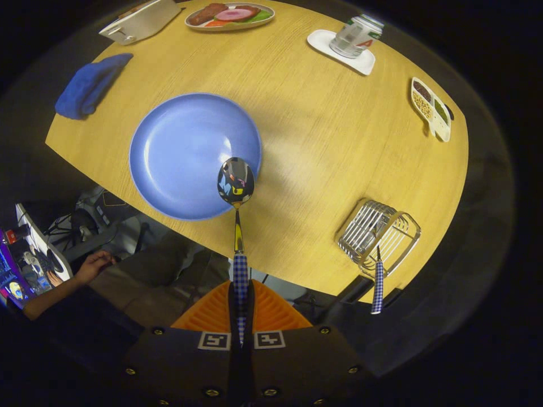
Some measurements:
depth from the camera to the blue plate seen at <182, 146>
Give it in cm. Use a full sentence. The depth of the blue plate seen at <182, 146> is 24.6 cm.
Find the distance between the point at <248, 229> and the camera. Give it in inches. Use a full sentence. The camera is separated from the point at <248, 229> by 11.4 in.
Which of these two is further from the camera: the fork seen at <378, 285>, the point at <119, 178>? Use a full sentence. Between the fork seen at <378, 285> and the point at <119, 178>, the one lying at greater depth is the point at <119, 178>.
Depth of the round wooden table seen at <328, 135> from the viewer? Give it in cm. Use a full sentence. Relative to the camera, the round wooden table seen at <328, 135> sits at a depth of 26.5 cm.
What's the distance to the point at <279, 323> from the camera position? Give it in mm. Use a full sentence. The camera is separated from the point at <279, 323> by 80 mm.
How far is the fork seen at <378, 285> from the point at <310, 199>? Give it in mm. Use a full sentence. Going straight from the fork seen at <378, 285> to the point at <310, 199> covers 180 mm.
